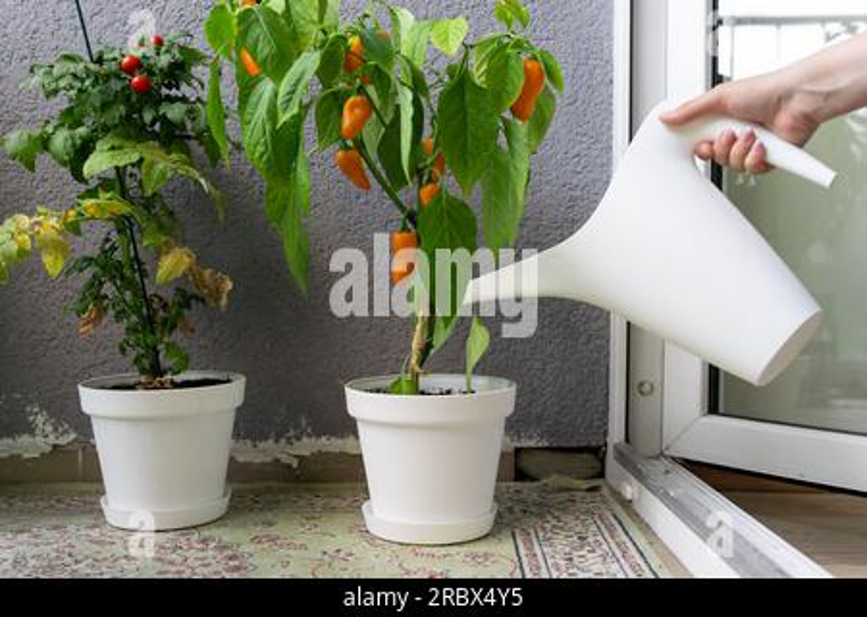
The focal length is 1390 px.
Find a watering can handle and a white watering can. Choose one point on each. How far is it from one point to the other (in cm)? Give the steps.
Watering can handle: pixel (771, 145), depth ≈ 125.7 cm
White watering can: pixel (681, 255), depth ≈ 126.9 cm
Difference across the image ≈ 12.7 cm
Depth difference = 126.9 − 125.7 = 1.2 cm
Total distance = √(difference across the image² + depth difference²) = √(12.7² + 1.2²) = 12.8 cm
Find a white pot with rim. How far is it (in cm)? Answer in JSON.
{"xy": [430, 456], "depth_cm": 146.7}
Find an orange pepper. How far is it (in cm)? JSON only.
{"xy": [528, 89], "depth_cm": 141.6}
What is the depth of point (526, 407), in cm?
177.4
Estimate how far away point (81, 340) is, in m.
1.764
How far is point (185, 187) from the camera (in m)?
1.750
